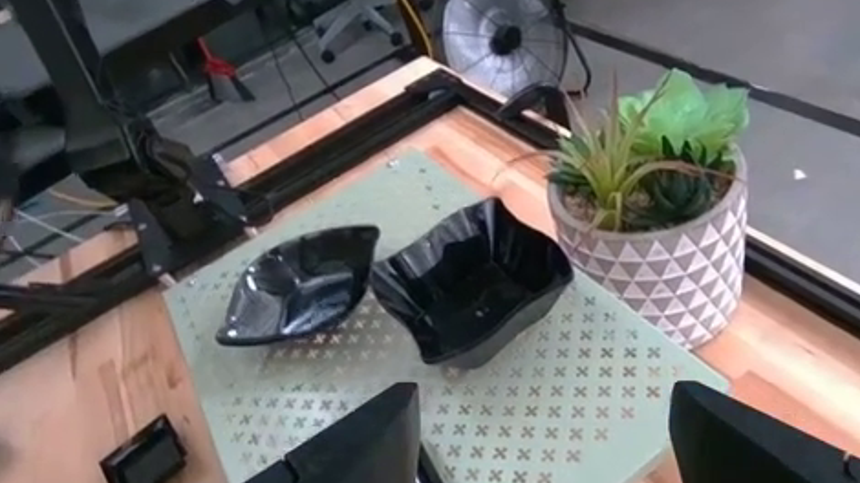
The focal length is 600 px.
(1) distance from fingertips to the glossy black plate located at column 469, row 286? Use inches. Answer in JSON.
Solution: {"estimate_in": 8.8}
